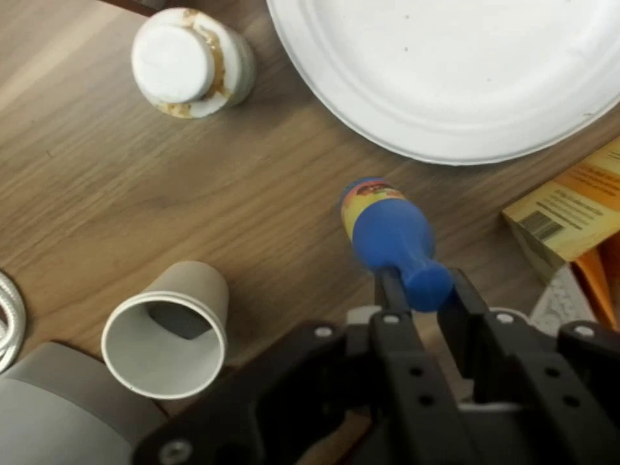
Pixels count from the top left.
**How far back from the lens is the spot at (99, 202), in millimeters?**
about 287 mm

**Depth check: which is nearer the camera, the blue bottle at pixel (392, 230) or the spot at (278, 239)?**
the blue bottle at pixel (392, 230)

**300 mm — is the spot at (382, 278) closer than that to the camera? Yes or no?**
yes

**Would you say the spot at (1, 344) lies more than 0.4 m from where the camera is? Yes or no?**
no

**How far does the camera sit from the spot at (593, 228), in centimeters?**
about 21.6 cm

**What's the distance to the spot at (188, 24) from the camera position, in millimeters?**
about 183 mm

